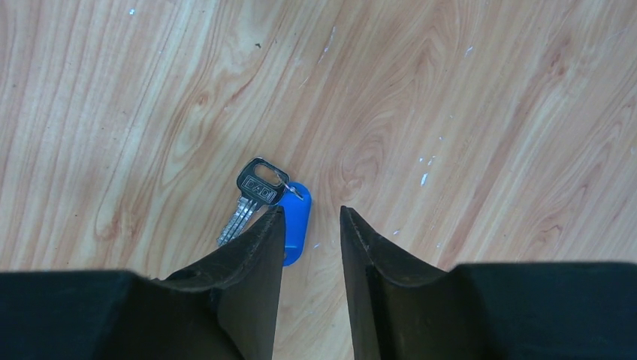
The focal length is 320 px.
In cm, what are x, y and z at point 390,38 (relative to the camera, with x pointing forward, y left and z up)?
(16.7, -3.9, 7.3)

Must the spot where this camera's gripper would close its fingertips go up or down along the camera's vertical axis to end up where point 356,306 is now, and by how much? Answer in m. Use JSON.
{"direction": "down", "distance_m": 0.024}

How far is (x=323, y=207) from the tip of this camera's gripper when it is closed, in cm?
3.4

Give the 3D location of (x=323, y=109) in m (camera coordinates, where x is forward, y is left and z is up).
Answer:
(0.165, -0.004, 0.035)

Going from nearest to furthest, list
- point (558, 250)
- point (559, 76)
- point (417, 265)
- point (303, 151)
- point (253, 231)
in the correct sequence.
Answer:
point (417, 265)
point (253, 231)
point (303, 151)
point (559, 76)
point (558, 250)

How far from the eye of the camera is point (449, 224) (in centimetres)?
22.2

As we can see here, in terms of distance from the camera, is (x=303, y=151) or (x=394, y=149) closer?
(x=303, y=151)

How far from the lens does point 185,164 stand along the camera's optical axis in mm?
149

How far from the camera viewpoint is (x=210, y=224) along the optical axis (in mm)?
161

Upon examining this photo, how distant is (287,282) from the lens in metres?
0.188

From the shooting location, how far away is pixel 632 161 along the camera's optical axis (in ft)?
0.922

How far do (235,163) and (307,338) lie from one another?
4.93 inches

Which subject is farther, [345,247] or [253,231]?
[345,247]

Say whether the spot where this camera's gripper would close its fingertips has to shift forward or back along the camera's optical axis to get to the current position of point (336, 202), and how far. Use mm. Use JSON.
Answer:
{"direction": "forward", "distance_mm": 35}

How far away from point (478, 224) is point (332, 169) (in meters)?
0.128

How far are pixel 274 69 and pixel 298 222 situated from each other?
0.079m

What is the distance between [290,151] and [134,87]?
7.4cm

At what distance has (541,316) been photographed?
0.031 metres

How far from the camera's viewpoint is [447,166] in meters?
0.206

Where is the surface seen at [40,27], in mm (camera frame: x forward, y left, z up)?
(117, 100, 55)

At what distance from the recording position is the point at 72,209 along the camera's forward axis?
5.40 inches

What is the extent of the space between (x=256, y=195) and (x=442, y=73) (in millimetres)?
126

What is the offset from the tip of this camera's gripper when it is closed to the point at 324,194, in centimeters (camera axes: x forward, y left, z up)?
(3.1, -1.1, 0.9)

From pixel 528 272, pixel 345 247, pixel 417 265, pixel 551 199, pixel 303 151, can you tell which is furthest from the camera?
pixel 551 199

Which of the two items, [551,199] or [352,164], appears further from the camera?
[551,199]

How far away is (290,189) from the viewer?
16.6 centimetres

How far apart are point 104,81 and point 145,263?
0.085 m
